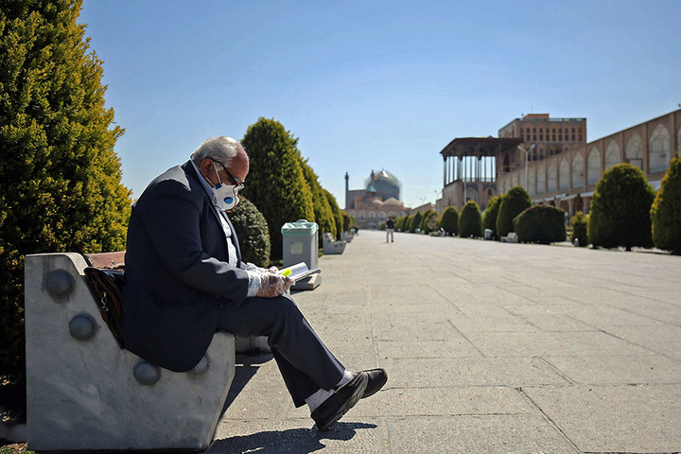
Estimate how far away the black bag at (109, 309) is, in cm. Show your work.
Opposite edges: (120, 266), (120, 347)
Real span: about 32.9 cm
Span in pixels = 347 - 266 = 81 px
Focal length: about 510 px
Depth = focal length * real span / span in pixels = 510 * 32.9 / 81 = 207.1 cm
